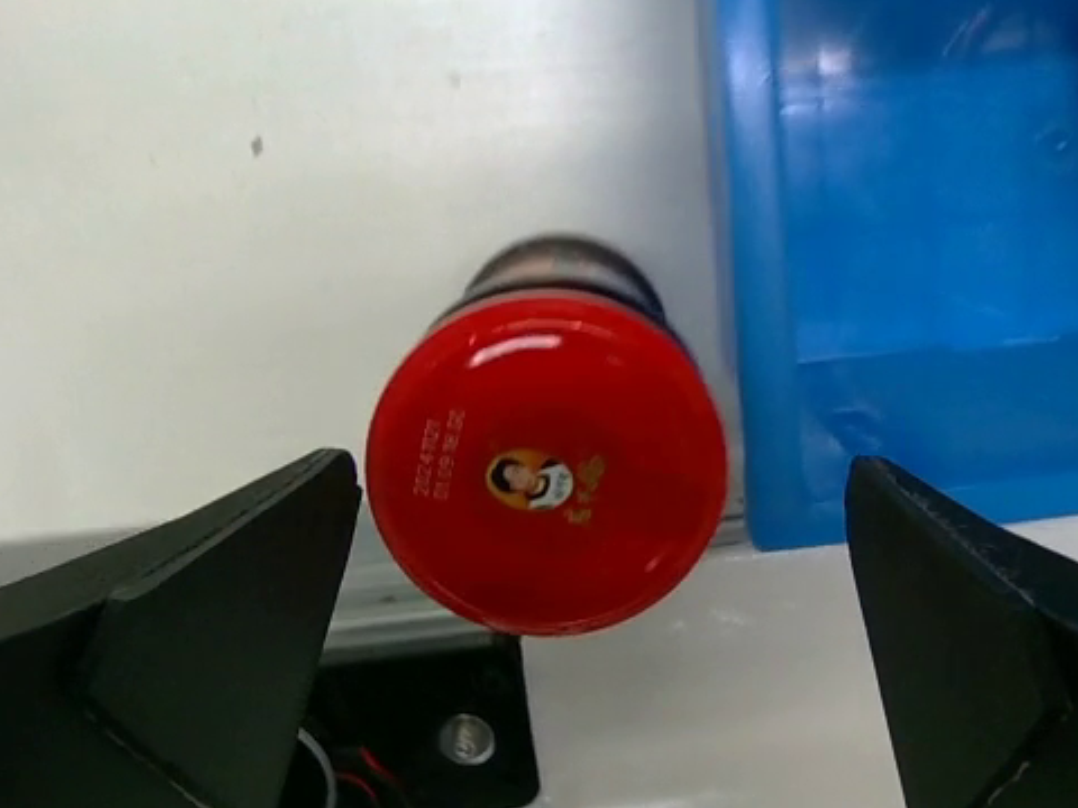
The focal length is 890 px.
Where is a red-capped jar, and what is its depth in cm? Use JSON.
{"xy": [546, 467], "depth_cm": 15.7}
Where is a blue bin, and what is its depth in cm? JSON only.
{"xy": [991, 297], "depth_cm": 28.9}
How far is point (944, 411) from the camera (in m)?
0.24
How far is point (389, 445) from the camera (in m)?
0.15
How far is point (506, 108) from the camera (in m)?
0.27
